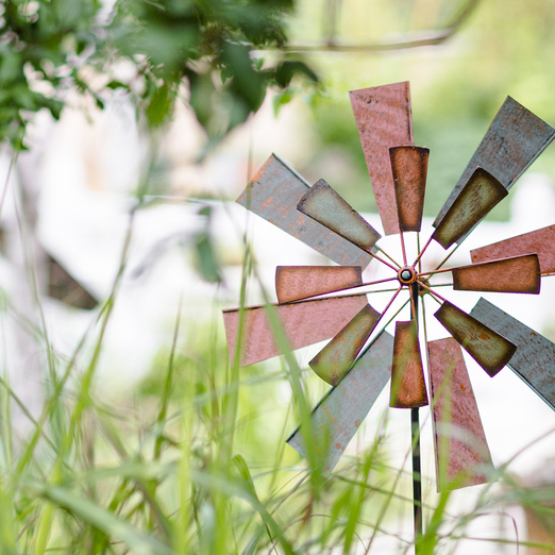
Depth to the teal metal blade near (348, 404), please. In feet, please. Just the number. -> 4.1
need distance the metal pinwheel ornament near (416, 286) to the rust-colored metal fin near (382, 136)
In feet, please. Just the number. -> 0.6
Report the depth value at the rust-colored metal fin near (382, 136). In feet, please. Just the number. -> 4.2
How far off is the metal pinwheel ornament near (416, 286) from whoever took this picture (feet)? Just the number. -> 4.2
